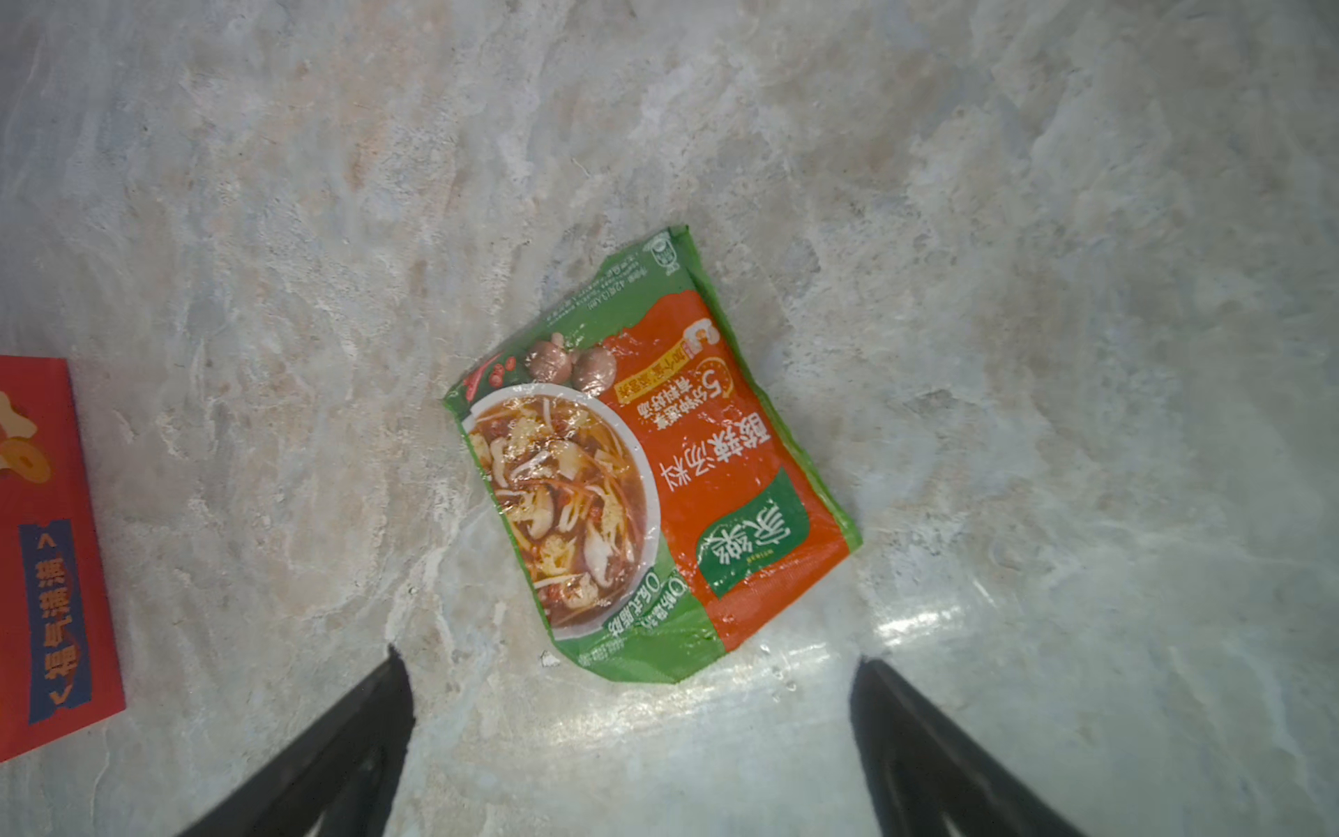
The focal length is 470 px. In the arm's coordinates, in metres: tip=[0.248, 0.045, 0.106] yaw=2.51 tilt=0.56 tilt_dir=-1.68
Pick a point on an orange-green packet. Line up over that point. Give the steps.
Orange-green packet: at (676, 521)
Spot straight below the gripper: (696, 566)
Offset right in the image ≈ -0.008 m
Offset up in the image ≈ 0.015 m
Image right, in the arm's axes = (cos(yaw), sin(yaw)) = (cos(2.51), sin(2.51)) = (-0.807, 0.590)
Image up, in the arm's axes = (-sin(yaw), cos(yaw)) = (-0.590, -0.807)
Move = offset right * image right + offset up * image up = -0.008 * (-0.807, 0.590) + 0.015 * (-0.590, -0.807) = (-0.002, -0.017) m
Goal = tip + move = (0.248, 0.045) + (-0.002, -0.017) = (0.246, 0.028) m
Distance to move = sqrt((-0.002)^2 + (-0.017)^2) = 0.017 m
Lined up before the move (within 0.02 m)? 0.017 < 0.02, so yes
